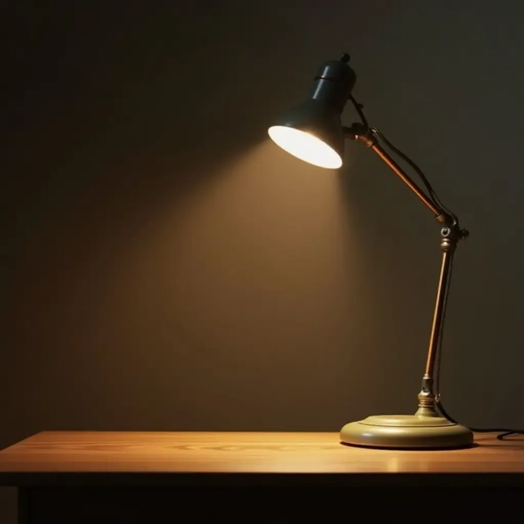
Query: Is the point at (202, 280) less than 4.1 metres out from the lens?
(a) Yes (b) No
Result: (a) Yes
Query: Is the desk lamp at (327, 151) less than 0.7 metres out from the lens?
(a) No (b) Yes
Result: (a) No
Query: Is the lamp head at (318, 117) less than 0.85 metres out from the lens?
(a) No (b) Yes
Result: (a) No
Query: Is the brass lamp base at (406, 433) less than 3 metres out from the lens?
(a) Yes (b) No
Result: (a) Yes
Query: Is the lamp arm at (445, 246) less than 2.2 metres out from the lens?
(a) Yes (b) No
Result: (a) Yes
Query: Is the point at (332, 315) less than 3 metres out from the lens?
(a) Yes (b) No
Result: (a) Yes
